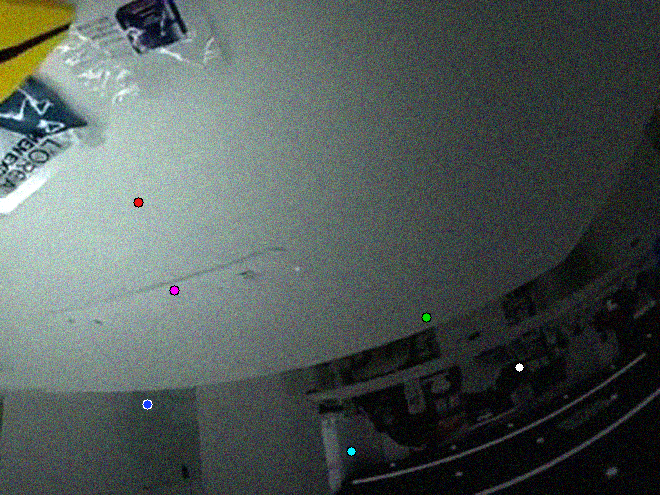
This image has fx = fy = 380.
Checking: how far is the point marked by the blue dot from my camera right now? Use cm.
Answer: ~269.3 centimetres.
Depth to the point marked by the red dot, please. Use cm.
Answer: ~20.5 centimetres.
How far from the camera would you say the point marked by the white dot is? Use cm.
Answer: ~427.3 centimetres.
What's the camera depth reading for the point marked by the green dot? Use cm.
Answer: ~70.1 centimetres.
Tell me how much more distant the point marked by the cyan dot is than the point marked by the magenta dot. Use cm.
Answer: ~494.3 centimetres.
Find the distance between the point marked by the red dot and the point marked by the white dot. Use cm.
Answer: ~510.3 centimetres.
